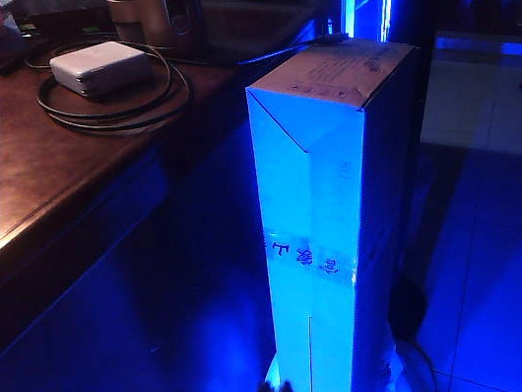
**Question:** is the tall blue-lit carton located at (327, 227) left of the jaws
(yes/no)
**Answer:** no

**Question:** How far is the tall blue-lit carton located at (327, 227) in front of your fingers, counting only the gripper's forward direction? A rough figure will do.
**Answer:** approx. 0.31 meters

